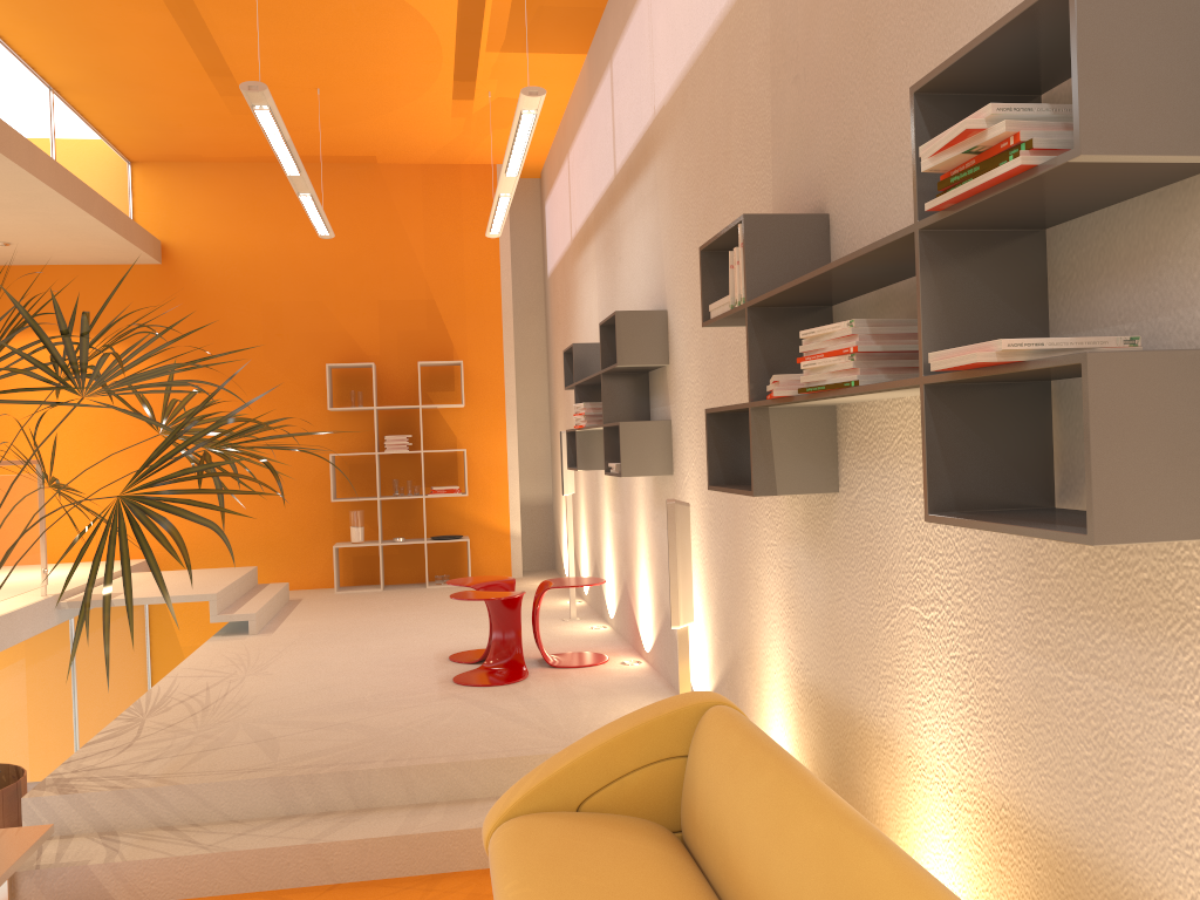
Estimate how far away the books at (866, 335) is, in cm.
233.5
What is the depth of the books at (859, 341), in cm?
234.3
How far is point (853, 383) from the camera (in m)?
2.324
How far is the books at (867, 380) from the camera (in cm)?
233.4
